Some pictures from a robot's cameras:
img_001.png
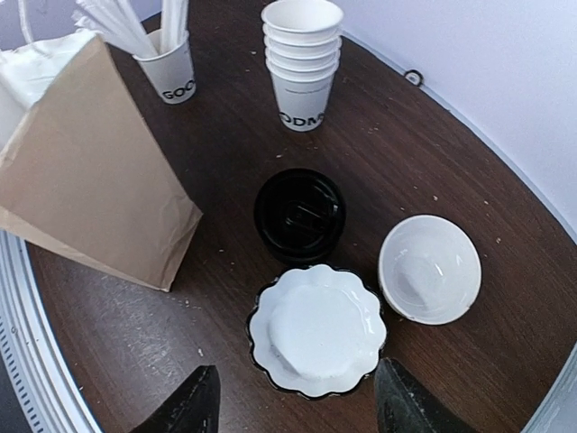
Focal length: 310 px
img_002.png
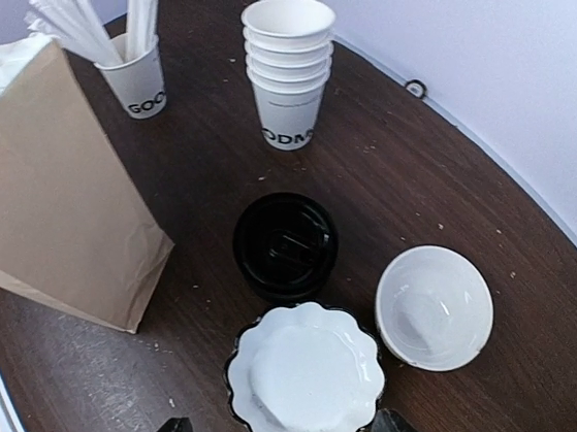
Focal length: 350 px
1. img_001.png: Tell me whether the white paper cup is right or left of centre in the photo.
left
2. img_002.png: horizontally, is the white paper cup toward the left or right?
left
